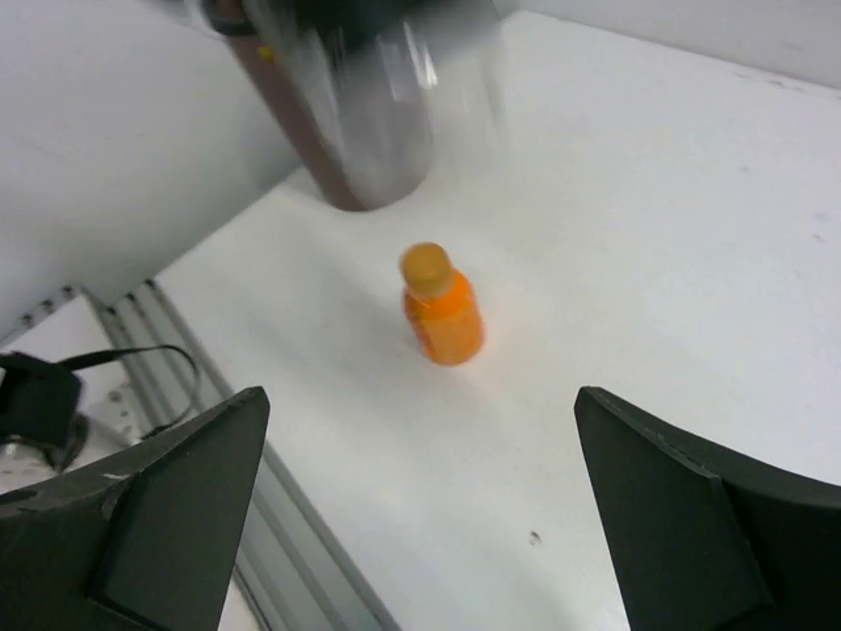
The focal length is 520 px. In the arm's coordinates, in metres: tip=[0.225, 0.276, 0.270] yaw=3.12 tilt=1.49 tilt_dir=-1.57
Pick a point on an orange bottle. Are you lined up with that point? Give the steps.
Orange bottle: pixel (439, 301)
Where the gripper would land if it went straight down: (524, 582)
Error right in the image ~ -0.035 m
Error up in the image ~ 0.194 m
Image right, in the arm's axes = (cos(yaw), sin(yaw)) = (cos(3.12), sin(3.12)) = (-1.000, 0.022)
Image up, in the arm's axes = (-sin(yaw), cos(yaw)) = (-0.022, -1.000)
Move = error right * image right + error up * image up = -0.035 * (-1.000, 0.022) + 0.194 * (-0.022, -1.000) = (0.031, -0.195) m
New position = tip + move = (0.225, 0.276) + (0.031, -0.195) = (0.256, 0.081) m
Distance to move = sqrt(0.031**2 + (-0.195)**2) = 0.197 m
Lined up (within 0.02 m)? 0.197 >= 0.02, so no
